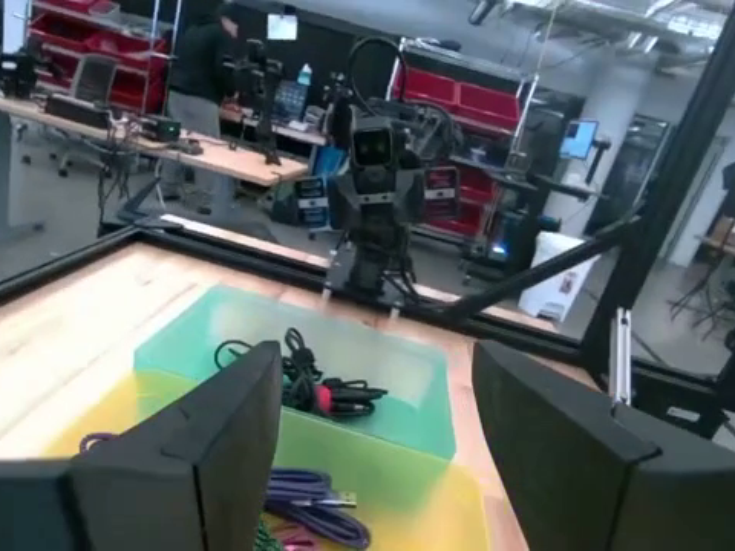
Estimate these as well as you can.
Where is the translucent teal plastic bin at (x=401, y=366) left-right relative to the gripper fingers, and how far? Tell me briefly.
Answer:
That's 6 cm to the right.
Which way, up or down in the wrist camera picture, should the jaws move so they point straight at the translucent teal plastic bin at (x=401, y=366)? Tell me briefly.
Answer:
Down in the wrist-cam view.
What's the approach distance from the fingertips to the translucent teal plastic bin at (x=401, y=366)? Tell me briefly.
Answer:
37 cm or so.
